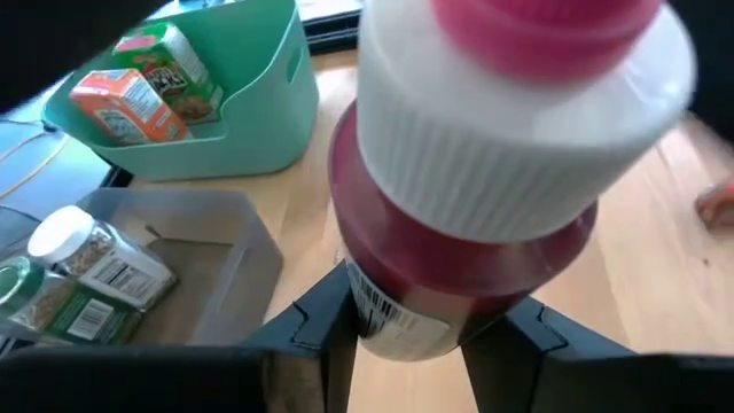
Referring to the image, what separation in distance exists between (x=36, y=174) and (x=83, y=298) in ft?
8.306

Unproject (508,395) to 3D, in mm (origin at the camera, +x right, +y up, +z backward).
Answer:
(26, -35, -69)

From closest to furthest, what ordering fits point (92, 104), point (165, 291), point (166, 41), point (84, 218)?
point (84, 218), point (165, 291), point (92, 104), point (166, 41)

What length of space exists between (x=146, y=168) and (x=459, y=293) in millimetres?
467

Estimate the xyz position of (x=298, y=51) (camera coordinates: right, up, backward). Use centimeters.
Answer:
(-7.7, 17.1, -39.8)

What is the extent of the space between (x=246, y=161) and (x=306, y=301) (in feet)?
1.144

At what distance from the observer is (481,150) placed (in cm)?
3.3

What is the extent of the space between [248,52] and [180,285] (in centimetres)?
29.4

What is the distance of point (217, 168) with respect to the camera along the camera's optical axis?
16.16 inches

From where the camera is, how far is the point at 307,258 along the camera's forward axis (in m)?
0.348

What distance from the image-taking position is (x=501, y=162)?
0.033 m

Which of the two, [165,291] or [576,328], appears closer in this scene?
[576,328]

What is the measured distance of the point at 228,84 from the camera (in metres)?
0.507

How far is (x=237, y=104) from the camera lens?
1.074 ft

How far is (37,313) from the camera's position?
0.274 meters

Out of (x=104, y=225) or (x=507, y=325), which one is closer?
(x=507, y=325)

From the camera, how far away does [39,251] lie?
0.903ft

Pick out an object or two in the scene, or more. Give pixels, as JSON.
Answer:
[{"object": "small red bottle", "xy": [482, 182]}]
